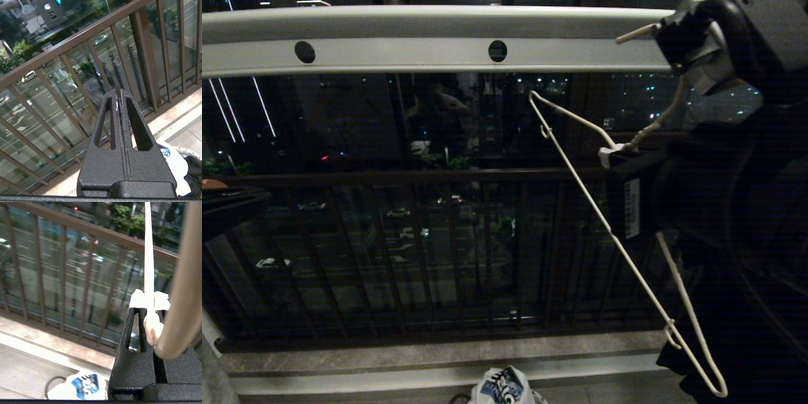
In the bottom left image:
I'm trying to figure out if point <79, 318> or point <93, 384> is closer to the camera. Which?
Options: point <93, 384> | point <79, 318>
point <93, 384>

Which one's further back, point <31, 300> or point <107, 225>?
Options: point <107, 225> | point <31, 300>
point <31, 300>

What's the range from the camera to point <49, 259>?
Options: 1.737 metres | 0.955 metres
0.955 metres

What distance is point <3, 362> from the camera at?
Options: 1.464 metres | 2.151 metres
1.464 metres

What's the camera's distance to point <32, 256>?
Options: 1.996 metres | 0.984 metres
0.984 metres

